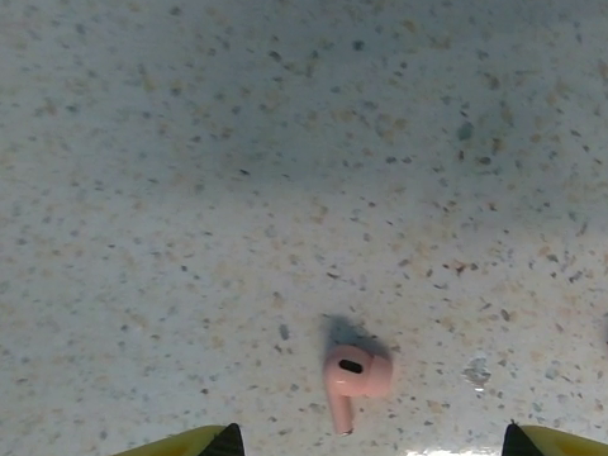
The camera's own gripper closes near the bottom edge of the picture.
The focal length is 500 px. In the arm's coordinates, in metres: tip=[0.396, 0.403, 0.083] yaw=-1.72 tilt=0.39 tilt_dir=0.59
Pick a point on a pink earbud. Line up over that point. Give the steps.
Pink earbud: pixel (355, 373)
Where the gripper would land: (426, 344)
Offset right in the image ≈ -0.019 m
Offset up in the image ≈ -0.006 m
Image right, in the arm's axes = (cos(yaw), sin(yaw)) = (cos(-1.72), sin(-1.72)) = (-0.149, -0.989)
Image up, in the arm's axes = (-sin(yaw), cos(yaw)) = (0.989, -0.149)
Move = offset right × image right + offset up × image up = -0.019 × (-0.149, -0.989) + (-0.006) × (0.989, -0.149) = (-0.003, 0.020) m
New position = tip + move = (0.396, 0.403) + (-0.003, 0.020) = (0.393, 0.423) m
Distance to move = √((-0.003)² + 0.020²) = 0.02022 m
Lined up to begin with (within 0.02 m)? 0.02022 ≥ 0.02, so no
